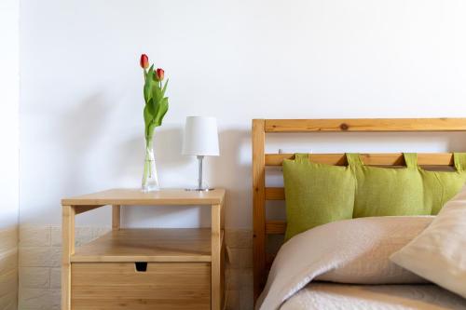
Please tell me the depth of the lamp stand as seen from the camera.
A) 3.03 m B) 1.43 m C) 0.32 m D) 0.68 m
B)

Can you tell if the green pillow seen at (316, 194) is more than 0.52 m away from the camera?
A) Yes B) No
A)

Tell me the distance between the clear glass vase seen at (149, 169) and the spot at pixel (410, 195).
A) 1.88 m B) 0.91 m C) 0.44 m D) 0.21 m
B)

